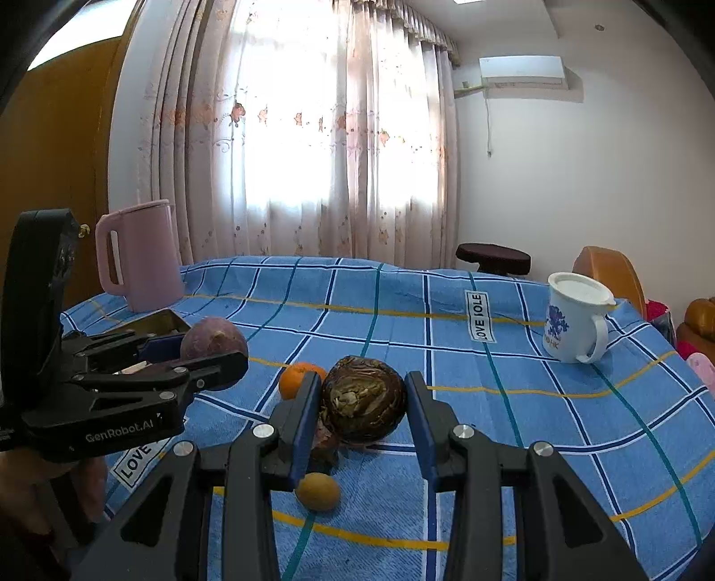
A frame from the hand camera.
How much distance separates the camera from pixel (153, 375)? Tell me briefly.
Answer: Estimated at 102 mm.
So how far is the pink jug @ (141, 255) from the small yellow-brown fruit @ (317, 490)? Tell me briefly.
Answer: The distance is about 518 mm.
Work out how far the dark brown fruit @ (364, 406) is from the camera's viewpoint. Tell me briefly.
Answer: Roughly 101 mm.
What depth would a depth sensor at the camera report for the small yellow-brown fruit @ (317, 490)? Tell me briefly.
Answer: 136 mm from the camera.
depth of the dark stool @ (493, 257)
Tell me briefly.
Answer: It's about 1787 mm away.
